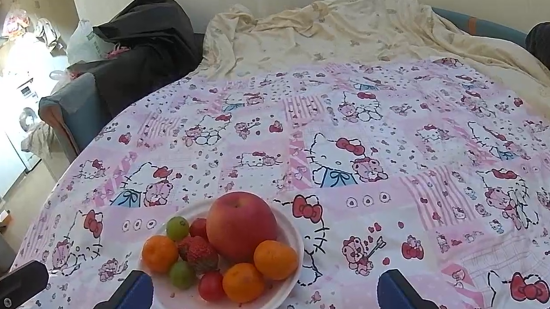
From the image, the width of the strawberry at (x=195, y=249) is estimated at 33 millimetres.
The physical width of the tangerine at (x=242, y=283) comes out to 42 millimetres.
